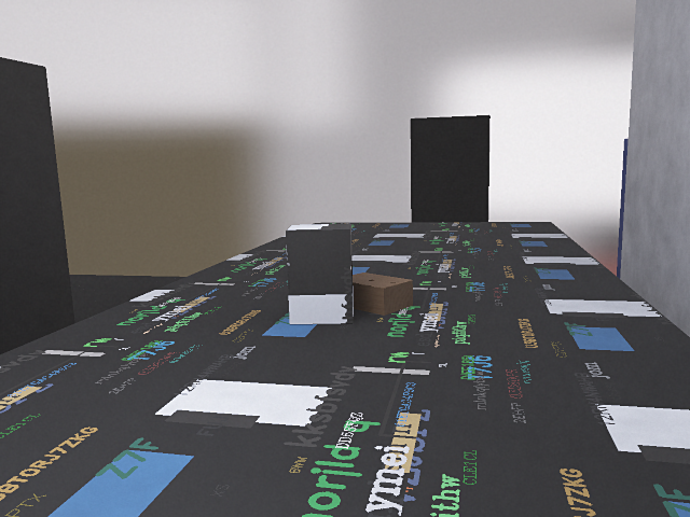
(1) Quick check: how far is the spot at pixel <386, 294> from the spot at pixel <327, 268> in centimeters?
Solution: Approximately 7.7 centimetres
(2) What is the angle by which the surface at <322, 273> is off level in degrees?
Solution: Approximately 90 deg
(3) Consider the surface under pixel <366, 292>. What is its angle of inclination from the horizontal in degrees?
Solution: Approximately 90 deg
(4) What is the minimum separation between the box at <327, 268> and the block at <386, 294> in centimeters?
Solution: Approximately 1.1 centimetres
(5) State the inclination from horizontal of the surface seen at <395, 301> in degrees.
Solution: Approximately 90 deg
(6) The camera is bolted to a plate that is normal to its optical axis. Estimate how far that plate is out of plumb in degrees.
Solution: Approximately 10 deg
